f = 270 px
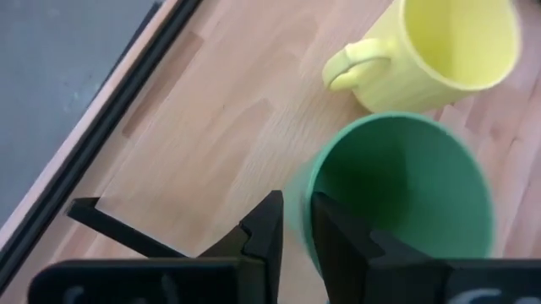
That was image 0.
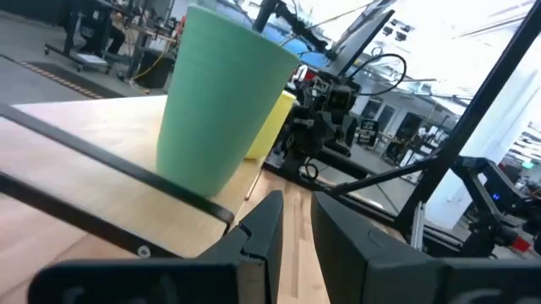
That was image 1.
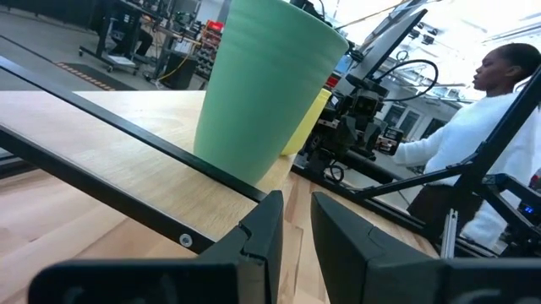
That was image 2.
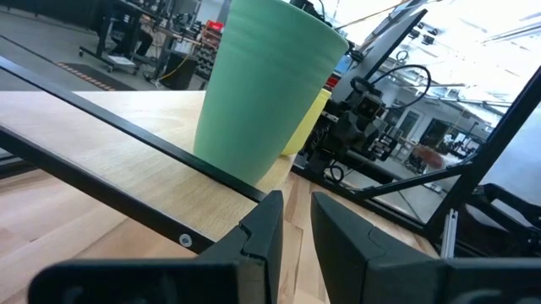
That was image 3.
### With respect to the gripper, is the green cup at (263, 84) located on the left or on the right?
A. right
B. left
B.

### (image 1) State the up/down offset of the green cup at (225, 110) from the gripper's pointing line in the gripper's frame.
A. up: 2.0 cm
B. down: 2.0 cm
A.

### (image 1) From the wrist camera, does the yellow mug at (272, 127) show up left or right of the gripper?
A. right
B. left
B.

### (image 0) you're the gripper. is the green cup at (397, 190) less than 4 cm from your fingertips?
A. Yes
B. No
B.

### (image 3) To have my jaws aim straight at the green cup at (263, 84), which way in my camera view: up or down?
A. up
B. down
A.

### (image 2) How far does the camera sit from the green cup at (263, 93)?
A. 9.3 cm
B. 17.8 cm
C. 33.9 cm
B.

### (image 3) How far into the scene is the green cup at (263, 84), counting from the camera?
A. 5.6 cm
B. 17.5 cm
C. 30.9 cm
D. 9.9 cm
B.

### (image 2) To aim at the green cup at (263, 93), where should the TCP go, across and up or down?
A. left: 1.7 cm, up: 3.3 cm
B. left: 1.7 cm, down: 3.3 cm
A.

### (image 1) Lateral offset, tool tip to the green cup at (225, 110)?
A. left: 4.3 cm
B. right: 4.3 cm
A.

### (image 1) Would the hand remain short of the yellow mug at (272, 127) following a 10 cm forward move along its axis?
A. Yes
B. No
A.

